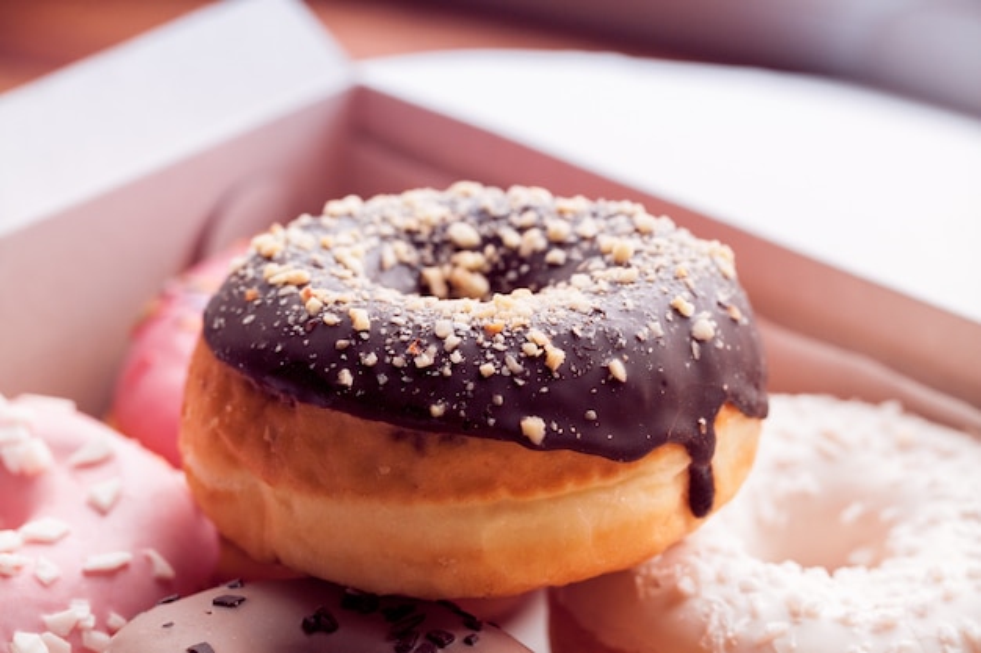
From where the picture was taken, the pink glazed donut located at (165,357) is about 33 cm away.
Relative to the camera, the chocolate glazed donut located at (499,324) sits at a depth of 25 cm.
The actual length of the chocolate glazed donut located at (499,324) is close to 8 cm.
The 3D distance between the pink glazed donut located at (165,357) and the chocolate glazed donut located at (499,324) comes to 10 cm.
